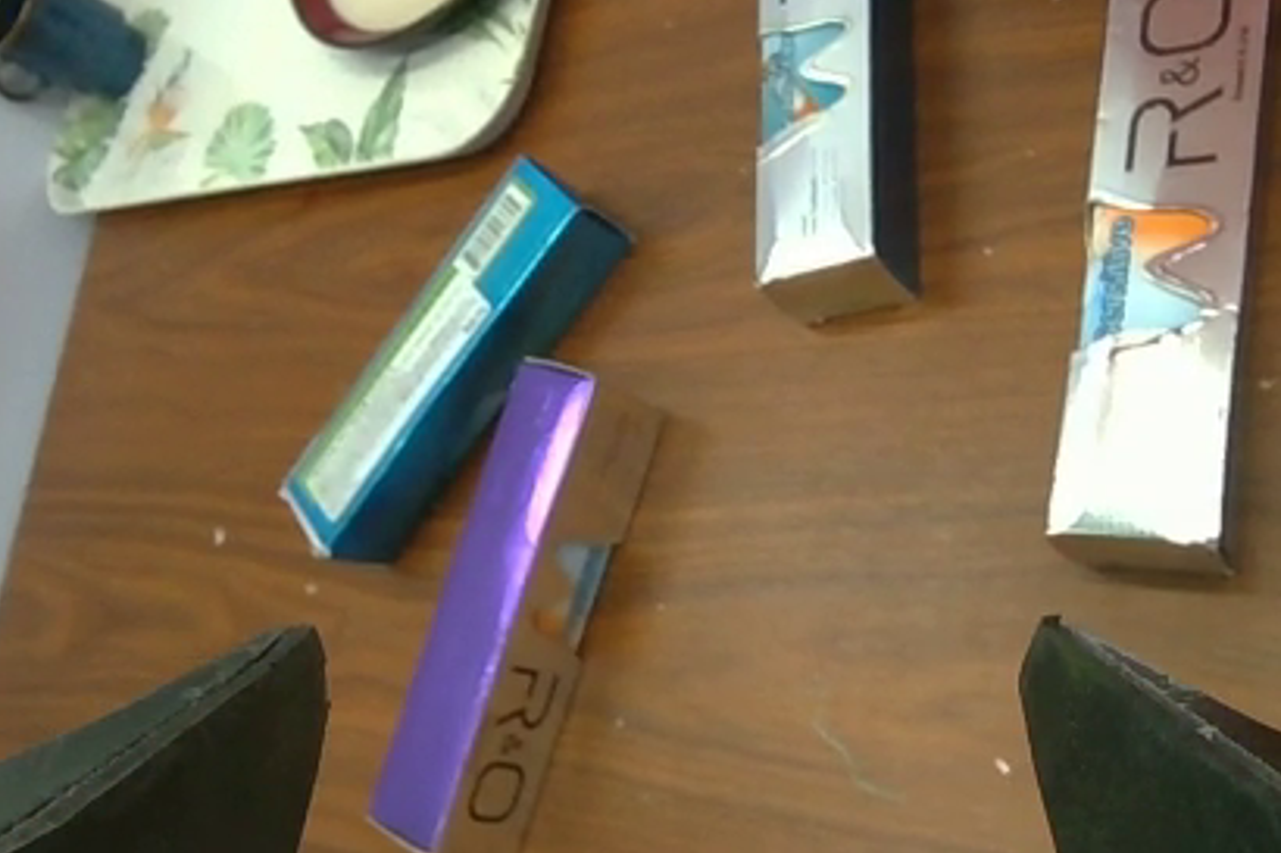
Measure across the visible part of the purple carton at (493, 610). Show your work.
Physical size ~ 5.6 cm
Edge pixels: (440, 592), (580, 639)
Apparent size = sqrt((580 - 440)**2 + (639 - 592)**2) = 148 px
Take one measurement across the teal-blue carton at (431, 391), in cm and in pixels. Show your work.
Physical size ~ 18.8 cm
Edge pixels: (314, 546), (577, 200)
Apparent size = sqrt((577 - 314)**2 + (546 - 200)**2) = 435 px
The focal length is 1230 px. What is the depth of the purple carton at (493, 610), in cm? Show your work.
Distance = focal length * physical size / apparent size = 1230 * 5.6 / 148 = 46.5 cm
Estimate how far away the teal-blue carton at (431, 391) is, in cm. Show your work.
Distance = focal length * physical size / apparent size = 1230 * 18.8 / 435 = 53.2 cm
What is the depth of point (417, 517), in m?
0.552
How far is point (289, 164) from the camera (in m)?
0.683
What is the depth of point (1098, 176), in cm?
36.7
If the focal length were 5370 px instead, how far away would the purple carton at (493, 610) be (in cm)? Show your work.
Distance = focal length * physical size / apparent size = 5370 * 5.6 / 148 = 203.2 cm
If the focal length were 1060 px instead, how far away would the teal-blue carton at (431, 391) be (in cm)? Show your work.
Distance = focal length * physical size / apparent size = 1060 * 18.8 / 435 = 45.8 cm
